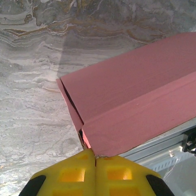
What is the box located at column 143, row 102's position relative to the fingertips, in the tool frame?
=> right 0.034 m, up 0.020 m and forward 0.032 m
